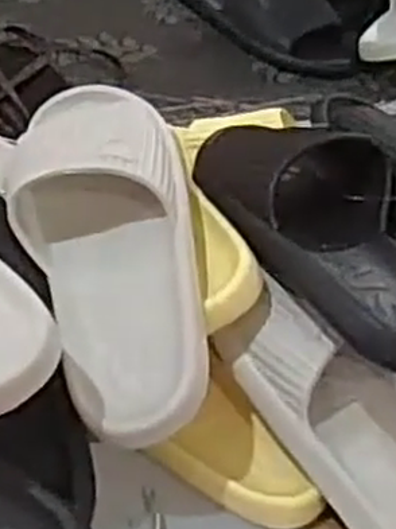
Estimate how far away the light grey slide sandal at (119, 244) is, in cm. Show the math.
Opposite edges: (62, 92), (176, 431)
Real span ≈ 22.5 cm
Span in pixels = √((176 - 62)² + (431 - 92)²) = 358 px
Focal length ≈ 920 px
Depth = focal length · real span / span in pixels = 920 · 22.5 / 358 = 57.8 cm
